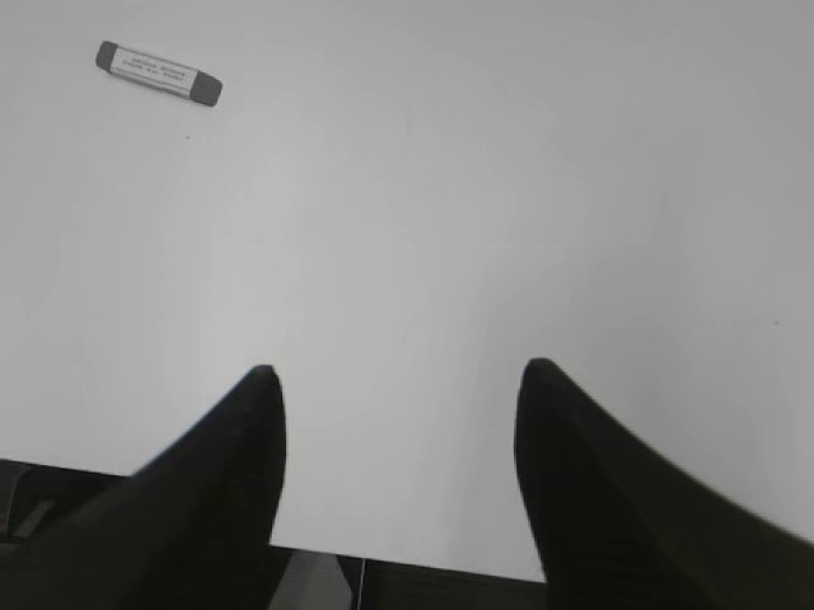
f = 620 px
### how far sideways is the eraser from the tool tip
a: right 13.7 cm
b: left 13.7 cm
b

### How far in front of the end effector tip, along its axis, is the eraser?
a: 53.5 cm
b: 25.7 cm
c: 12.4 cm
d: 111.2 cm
b

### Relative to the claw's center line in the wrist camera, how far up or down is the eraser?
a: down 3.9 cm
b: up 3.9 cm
b

